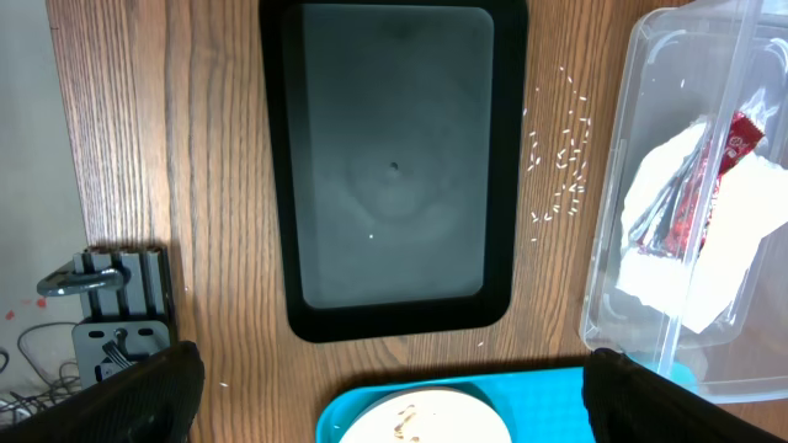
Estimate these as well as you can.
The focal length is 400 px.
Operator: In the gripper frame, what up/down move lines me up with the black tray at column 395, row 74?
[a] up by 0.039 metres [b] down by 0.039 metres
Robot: [a] up by 0.039 metres
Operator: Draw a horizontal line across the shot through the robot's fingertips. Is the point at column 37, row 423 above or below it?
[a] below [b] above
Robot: [a] below
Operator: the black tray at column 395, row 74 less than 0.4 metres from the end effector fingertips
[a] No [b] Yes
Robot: [b] Yes
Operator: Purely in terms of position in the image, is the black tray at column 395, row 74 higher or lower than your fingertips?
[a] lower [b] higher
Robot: [b] higher
